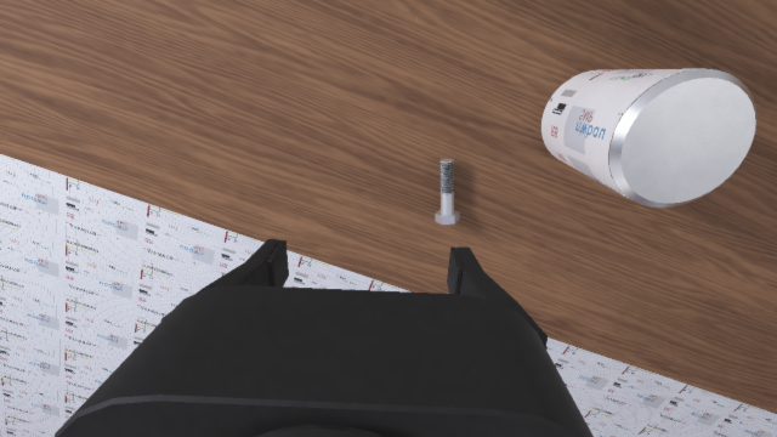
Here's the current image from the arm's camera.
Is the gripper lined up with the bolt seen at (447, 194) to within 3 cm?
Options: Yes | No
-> No
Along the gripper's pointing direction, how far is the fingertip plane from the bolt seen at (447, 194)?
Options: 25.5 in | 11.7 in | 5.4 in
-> 5.4 in
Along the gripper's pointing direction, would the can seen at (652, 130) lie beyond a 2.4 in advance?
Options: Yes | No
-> No
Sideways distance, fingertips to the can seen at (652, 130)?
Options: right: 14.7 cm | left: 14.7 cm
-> right: 14.7 cm
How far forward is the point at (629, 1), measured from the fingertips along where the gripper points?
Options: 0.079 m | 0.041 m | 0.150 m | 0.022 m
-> 0.150 m
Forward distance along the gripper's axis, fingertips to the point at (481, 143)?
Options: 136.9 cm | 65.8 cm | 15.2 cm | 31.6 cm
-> 15.2 cm
